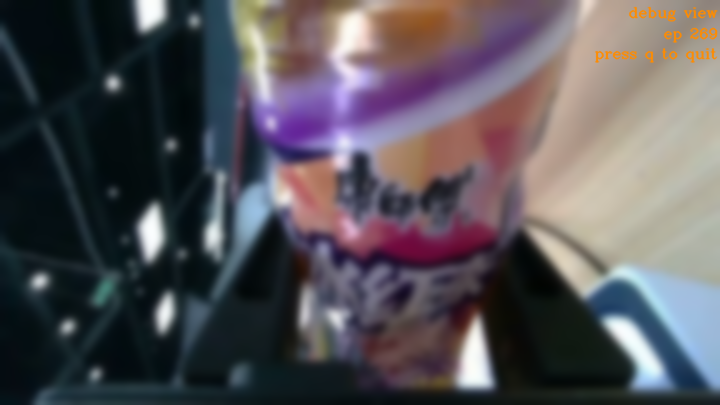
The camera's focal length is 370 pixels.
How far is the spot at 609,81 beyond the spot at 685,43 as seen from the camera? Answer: about 6.0 cm
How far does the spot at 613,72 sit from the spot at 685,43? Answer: about 5.9 cm
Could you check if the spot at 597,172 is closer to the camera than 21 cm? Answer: no
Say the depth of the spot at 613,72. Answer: about 30.1 cm
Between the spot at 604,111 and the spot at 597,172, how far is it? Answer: about 5.2 cm
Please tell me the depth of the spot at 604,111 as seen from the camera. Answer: about 30.1 cm
